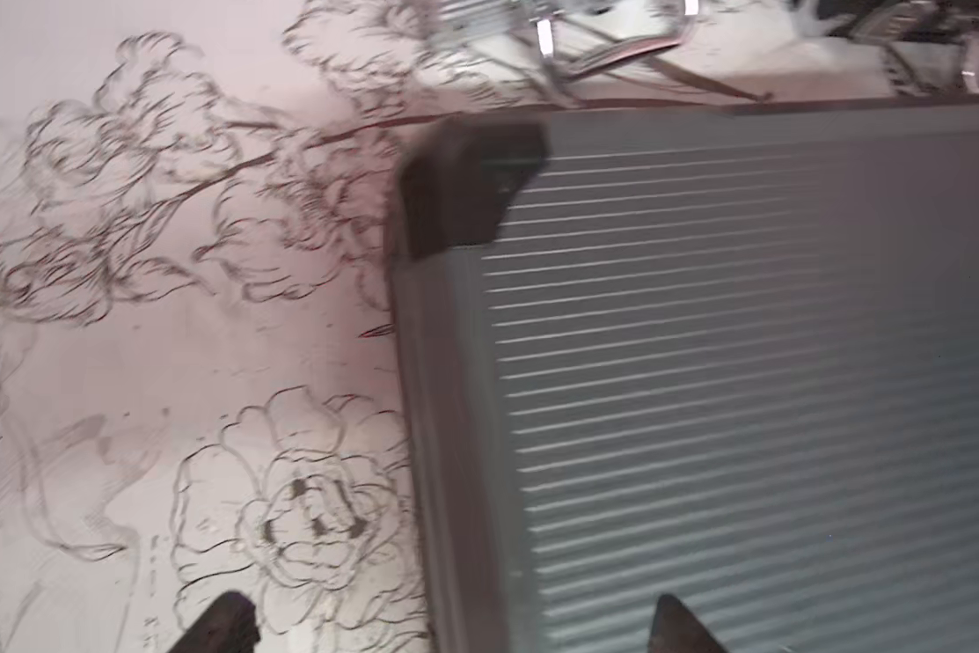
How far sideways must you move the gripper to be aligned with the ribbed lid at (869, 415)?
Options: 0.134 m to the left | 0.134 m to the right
0.134 m to the right
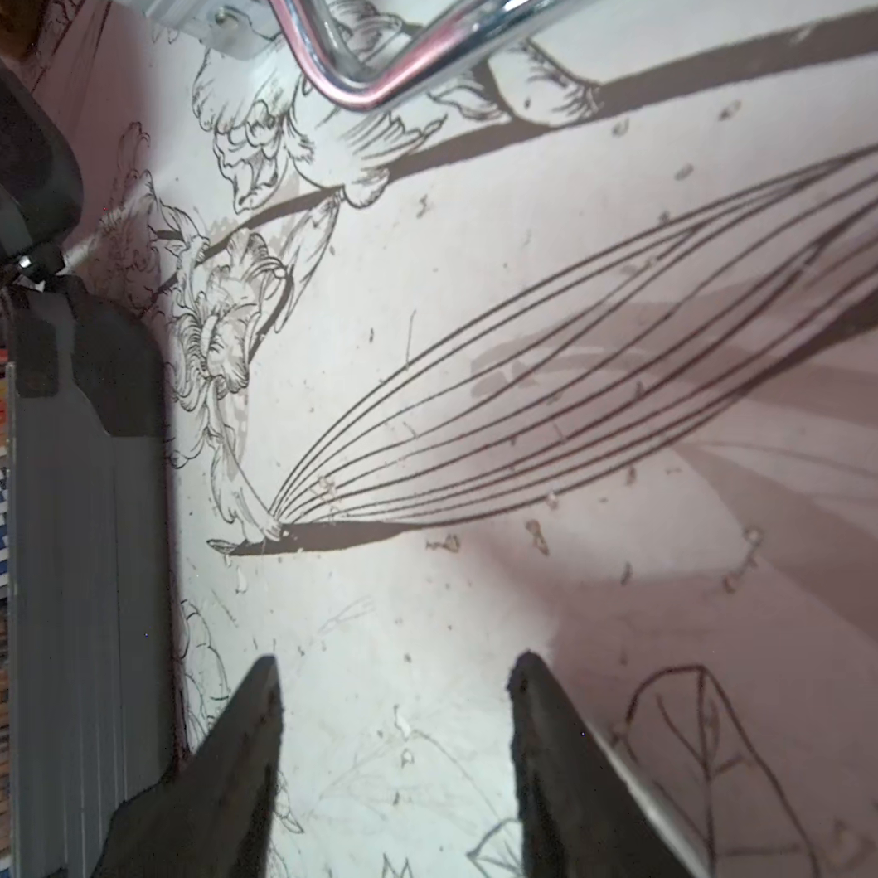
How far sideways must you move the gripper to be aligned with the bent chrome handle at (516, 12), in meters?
0.020 m to the right.
